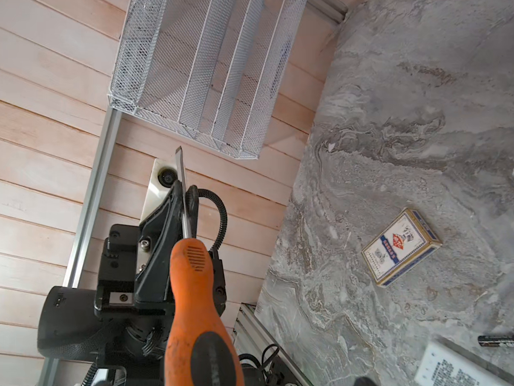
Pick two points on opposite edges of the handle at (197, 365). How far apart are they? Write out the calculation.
True size ≈ 2.7 cm
Edges: (164, 368), (239, 362)
Size in pixels = √((239 - 164)² + (368 - 362)²) = 75 px
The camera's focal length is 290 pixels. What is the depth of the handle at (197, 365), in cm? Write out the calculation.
Distance from the camera = focal length × true size / size in pixels = 290 × 2.7 / 75 = 10.4 cm
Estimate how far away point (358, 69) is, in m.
0.570
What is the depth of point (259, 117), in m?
0.587
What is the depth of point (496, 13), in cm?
35.1
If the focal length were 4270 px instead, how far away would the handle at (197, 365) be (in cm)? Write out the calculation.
Distance from the camera = focal length × true size / size in pixels = 4270 × 2.7 / 75 = 153.7 cm
